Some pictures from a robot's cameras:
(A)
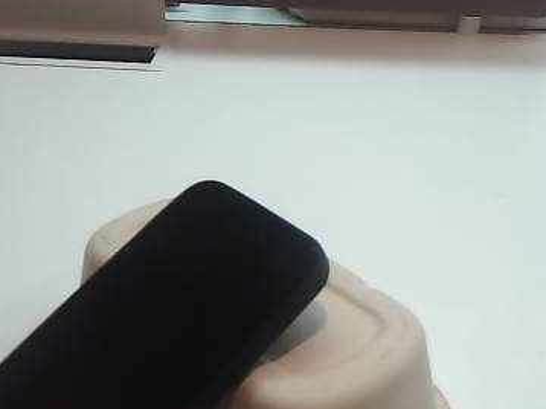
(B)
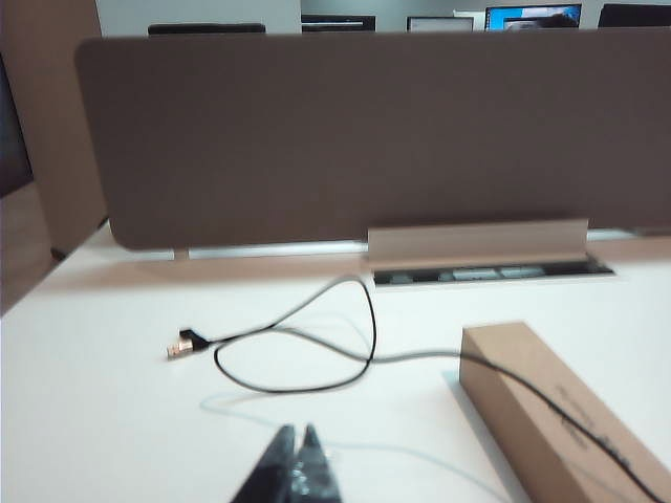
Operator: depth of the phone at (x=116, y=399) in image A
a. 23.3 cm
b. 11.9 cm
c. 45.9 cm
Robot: a
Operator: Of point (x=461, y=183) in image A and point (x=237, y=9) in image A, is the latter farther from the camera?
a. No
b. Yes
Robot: b
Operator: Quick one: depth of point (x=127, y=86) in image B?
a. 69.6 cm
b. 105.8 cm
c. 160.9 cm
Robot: a
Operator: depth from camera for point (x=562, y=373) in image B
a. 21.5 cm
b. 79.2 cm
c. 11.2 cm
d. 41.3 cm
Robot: d
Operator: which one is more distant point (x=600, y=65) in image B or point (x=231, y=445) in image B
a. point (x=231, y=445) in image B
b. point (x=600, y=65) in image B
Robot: b
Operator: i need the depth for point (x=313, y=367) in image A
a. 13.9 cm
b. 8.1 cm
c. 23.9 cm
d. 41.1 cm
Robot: c
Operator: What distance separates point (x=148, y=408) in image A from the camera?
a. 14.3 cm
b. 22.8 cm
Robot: b
